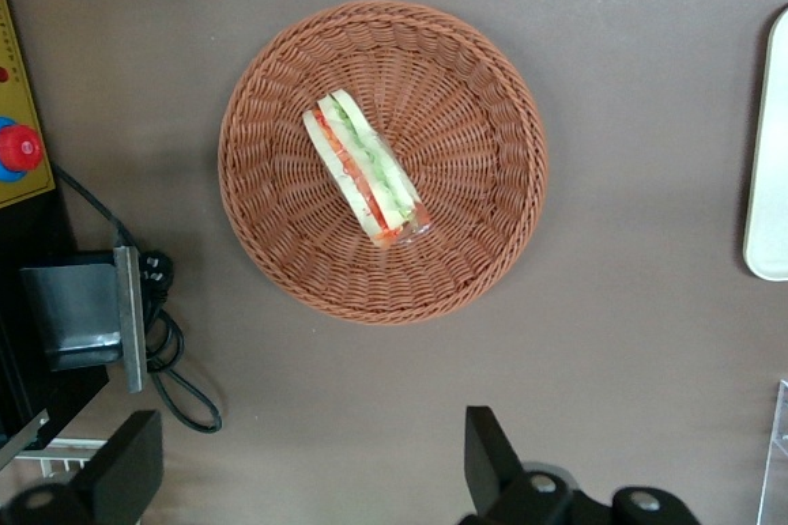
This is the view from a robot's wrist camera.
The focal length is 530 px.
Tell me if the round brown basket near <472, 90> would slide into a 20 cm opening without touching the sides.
No
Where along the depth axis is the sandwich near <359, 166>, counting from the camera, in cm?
43 cm
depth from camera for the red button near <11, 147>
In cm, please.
47 cm
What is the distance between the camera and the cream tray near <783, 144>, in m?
0.48 m
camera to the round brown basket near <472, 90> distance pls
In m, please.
0.48 m
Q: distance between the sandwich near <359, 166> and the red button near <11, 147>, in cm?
32 cm
